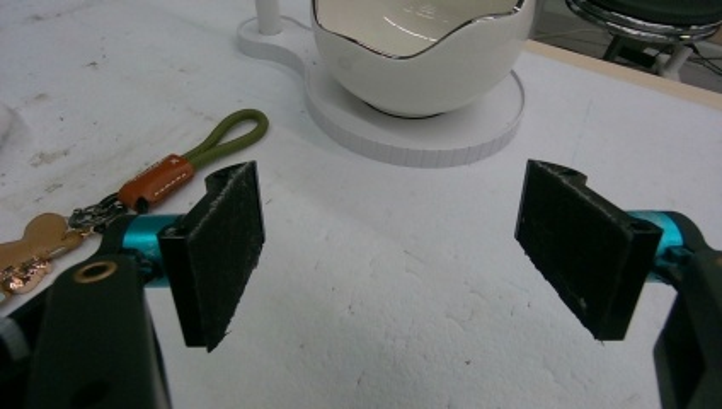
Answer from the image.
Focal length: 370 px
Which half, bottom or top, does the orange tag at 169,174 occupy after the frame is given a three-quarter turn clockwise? bottom
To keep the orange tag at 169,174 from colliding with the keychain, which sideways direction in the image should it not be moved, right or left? left
